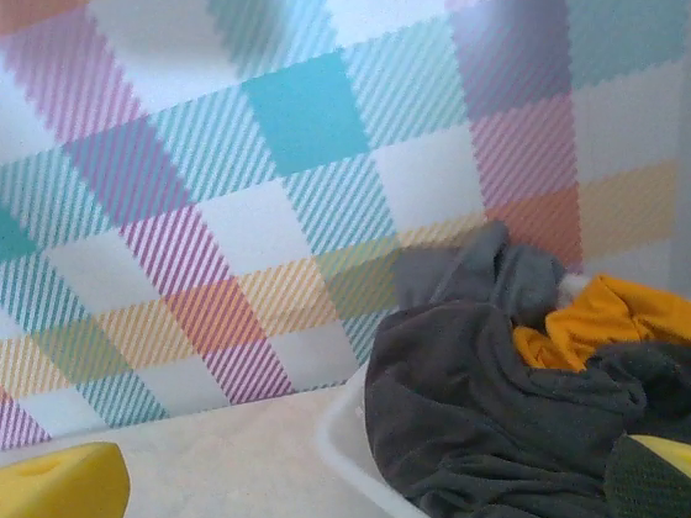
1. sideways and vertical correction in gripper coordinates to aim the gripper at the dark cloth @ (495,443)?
Shift 8.8 cm right and 16.6 cm down.
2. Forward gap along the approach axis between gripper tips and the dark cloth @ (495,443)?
17.4 cm from the fingertips.
